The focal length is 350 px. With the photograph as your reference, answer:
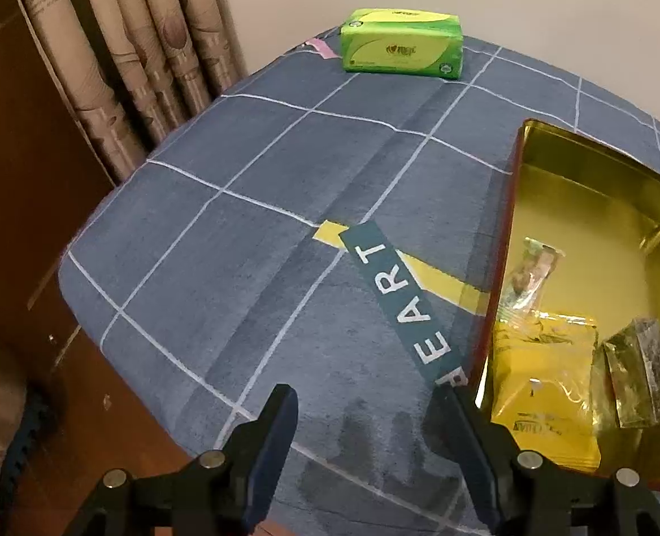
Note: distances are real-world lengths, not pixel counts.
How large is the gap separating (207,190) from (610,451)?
0.349 m

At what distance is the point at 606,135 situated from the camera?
27.5cm

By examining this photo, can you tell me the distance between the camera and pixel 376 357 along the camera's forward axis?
7.25 inches

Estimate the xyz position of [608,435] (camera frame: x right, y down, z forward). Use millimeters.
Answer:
(161, 96, 136)

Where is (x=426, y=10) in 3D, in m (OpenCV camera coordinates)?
(0.136, -0.417, 0.427)

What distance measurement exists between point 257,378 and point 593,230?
262mm

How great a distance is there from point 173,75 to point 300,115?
21.85 inches

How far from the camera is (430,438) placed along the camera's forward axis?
6.20 inches

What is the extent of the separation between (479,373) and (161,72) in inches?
31.96

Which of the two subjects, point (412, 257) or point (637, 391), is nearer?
point (637, 391)

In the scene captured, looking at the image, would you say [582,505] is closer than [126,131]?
Yes

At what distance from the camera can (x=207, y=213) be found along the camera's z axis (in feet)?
0.861

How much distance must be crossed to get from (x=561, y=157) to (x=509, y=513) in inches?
10.57

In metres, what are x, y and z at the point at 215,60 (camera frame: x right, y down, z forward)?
(-0.285, -0.497, 0.691)

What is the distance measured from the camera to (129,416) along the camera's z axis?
695 mm

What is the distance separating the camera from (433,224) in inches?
8.96

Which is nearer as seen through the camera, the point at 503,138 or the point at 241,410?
the point at 241,410

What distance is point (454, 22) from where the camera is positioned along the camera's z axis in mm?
311

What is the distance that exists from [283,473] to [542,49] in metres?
0.578

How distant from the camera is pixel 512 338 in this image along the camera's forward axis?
16.8 centimetres

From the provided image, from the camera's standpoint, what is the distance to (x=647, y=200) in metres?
0.200

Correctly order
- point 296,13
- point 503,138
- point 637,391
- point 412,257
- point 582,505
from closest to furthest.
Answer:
point 582,505, point 637,391, point 412,257, point 503,138, point 296,13

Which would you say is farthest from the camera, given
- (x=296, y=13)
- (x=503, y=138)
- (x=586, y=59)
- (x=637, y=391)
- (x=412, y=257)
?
(x=296, y=13)
